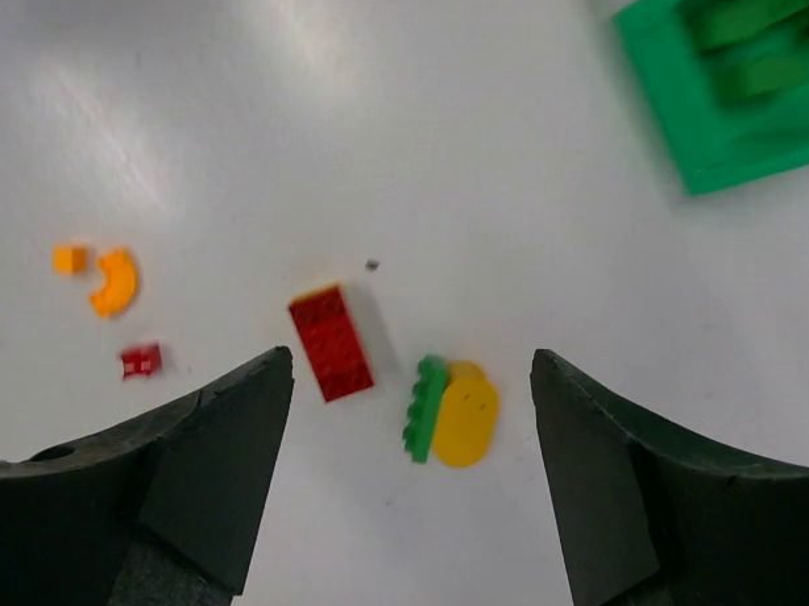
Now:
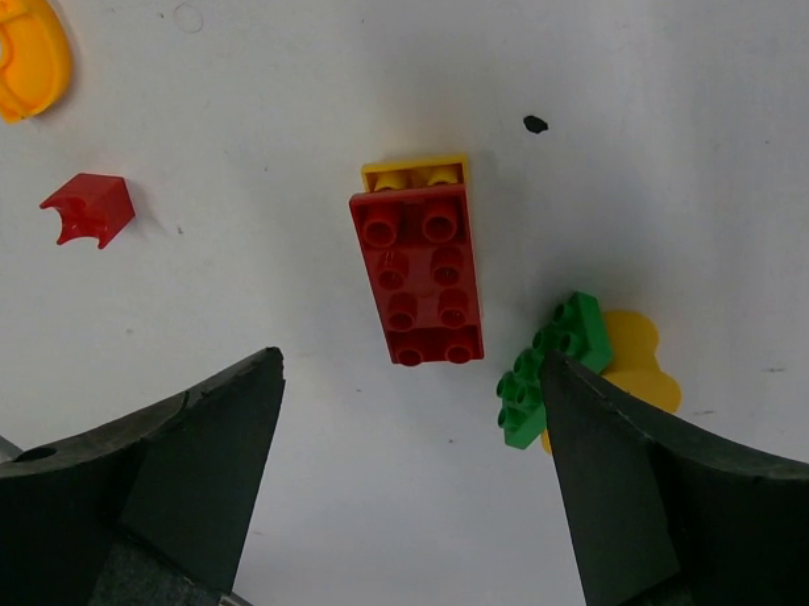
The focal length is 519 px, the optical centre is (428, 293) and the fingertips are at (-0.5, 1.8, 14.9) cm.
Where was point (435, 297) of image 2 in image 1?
[340, 351]
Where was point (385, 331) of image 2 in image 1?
[317, 378]
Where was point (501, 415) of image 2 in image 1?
[404, 432]
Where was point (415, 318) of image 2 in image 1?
[332, 366]
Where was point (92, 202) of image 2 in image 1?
[145, 351]
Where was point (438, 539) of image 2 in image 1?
out of view
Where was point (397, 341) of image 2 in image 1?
[324, 383]
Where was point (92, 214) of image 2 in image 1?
[144, 358]
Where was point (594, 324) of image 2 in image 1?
[444, 369]
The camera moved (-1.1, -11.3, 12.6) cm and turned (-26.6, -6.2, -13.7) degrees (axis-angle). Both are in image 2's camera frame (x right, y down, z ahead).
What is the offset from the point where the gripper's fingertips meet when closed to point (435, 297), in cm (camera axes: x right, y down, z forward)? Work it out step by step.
Same point in image 1: (340, 351)
Lens distortion: small
Corrected for the turn = (340, 351) rotated by (26.6, 6.2, 13.7) degrees = (412, 87)
Parallax in y = 87 - 297 = -210 px
Pixels from centre = 87 - 293 = -206 px
Depth = (focal length * move down - pixels from centre * move ahead) / parallax = (519 * (-11.3) - (-206) * 12.6) / (-210) = (-5864.7 - (-2595.6)) / (-210) = -3269.1 / (-210) = 15.6 cm
Right of the camera = (x - centre x) * depth / focal length = (435 - 428) * 15.6 / 519 = 0.2 cm
Down from the camera = (y - centre y) * depth / focal length = (297 - 293) * 15.6 / 519 = 0.1 cm
Offset = (right, down, depth) - fingertips = (0.2, 0.1, 15.6) - (-0.5, 1.8, 14.9) = (0.7, -1.7, 0.7) cm
Would the fingertips close on that exact spot? no
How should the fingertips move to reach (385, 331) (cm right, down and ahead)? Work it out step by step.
Same point in image 1: (317, 378)
Lens distortion: small
Corrected for the turn = (317, 378) rotated by (26.6, 6.2, 13.7) degrees = (384, 111)
Parallax in y = 111 - 331 = -220 px
Pixels from centre = 111 - 293 = -182 px
Depth = (focal length * move down - pixels from centre * move ahead) / parallax = (519 * (-11.3) - (-182) * 12.6) / (-220) = (-5864.7 - (-2293.2)) / (-220) = -3571.5 / (-220) = 16.2 cm
Right of the camera = (x - centre x) * depth / focal length = (385 - 428) * 16.2 / 519 = -1.3 cm
Down from the camera = (y - centre y) * depth / focal length = (331 - 293) * 16.2 / 519 = 1.2 cm
Offset = (right, down, depth) - fingertips = (-1.3, 1.2, 16.2) - (-0.5, 1.8, 14.9) = (-0.8, -0.6, 1.3) cm
Would the fingertips close on that exact spot? maybe
